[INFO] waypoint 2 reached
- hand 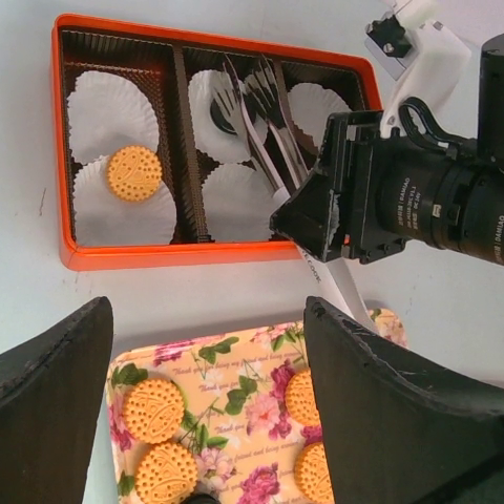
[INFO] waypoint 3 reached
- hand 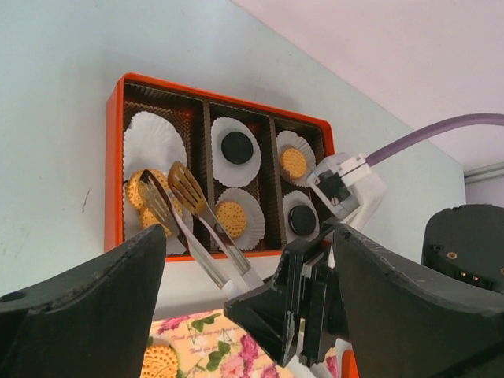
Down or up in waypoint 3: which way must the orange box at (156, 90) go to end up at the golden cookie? down
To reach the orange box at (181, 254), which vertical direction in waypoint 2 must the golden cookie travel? up
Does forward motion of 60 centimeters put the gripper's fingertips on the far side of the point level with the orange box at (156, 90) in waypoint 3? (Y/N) Y
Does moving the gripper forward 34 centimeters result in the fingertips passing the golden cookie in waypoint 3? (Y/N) Y
